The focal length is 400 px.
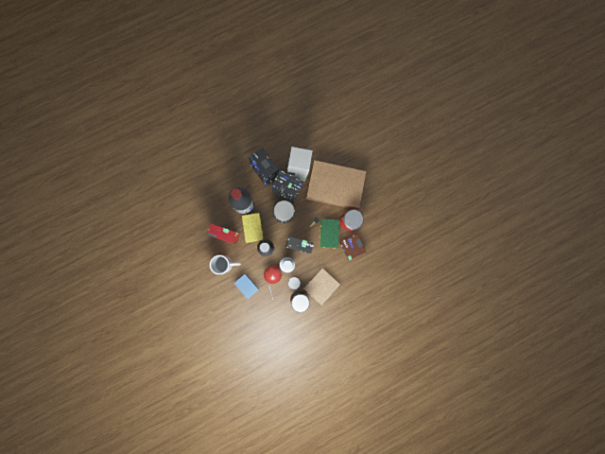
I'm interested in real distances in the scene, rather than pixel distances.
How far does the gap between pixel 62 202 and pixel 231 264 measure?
0.685m

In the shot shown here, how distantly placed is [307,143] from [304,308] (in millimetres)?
636

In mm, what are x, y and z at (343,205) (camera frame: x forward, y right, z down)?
(1523, 157, -81)

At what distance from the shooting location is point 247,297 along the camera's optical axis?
4.836ft

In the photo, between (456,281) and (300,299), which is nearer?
(300,299)

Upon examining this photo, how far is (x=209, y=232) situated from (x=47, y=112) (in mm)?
809

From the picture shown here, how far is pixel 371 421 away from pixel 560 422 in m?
0.744

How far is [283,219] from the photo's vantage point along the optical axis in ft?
4.732

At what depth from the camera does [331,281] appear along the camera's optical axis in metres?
1.516

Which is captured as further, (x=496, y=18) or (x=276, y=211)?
(x=496, y=18)

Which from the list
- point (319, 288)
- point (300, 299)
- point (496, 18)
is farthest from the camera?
point (496, 18)

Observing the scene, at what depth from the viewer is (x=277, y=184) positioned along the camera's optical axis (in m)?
1.394

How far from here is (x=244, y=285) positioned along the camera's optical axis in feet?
4.843

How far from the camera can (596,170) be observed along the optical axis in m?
1.630

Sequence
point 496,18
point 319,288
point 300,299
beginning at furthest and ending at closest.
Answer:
1. point 496,18
2. point 319,288
3. point 300,299

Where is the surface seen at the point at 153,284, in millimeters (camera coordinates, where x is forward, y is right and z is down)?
(1496, -558, 214)

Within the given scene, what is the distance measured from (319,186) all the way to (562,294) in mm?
1063

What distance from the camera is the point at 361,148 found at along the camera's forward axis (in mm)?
1576

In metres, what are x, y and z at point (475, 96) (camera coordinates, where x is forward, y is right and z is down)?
(1.618, 0.704, -0.527)

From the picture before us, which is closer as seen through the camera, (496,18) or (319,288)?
(319,288)

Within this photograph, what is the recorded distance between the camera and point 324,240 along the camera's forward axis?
151.8cm

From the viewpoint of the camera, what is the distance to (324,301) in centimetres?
151.0

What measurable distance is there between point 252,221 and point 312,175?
284 millimetres
